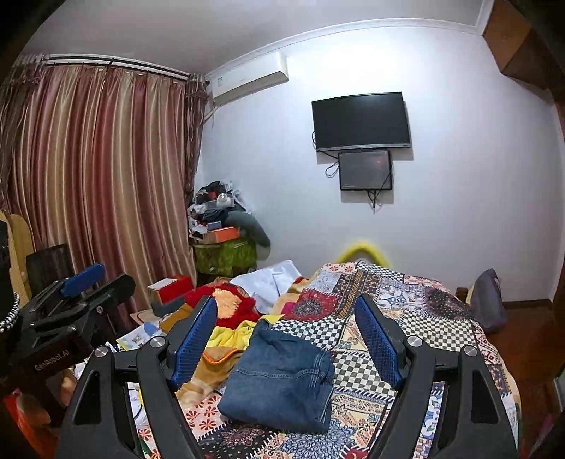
Question: Which is the closer of the two, the point at x=250, y=65 or the folded blue jeans seen at x=282, y=381?
Answer: Should be the folded blue jeans seen at x=282, y=381.

Question: Which is the closer of the two, the dark television seen at x=360, y=121 or the point at x=281, y=297?
Answer: Should be the point at x=281, y=297.

Question: Which is the closer of the two, the point at x=170, y=235 or the bed seen at x=441, y=339?
Answer: Should be the bed seen at x=441, y=339.

Question: Which is the closer of the two, the point at x=248, y=144 or the point at x=293, y=273?
Answer: Should be the point at x=293, y=273.

Question: Which is the closer of the two, the point at x=330, y=198 or the point at x=190, y=205?
Answer: Should be the point at x=330, y=198.

Question: The folded blue jeans seen at x=282, y=381 from the dark television seen at x=360, y=121, distance?
Answer: My estimate is 1.66 meters.

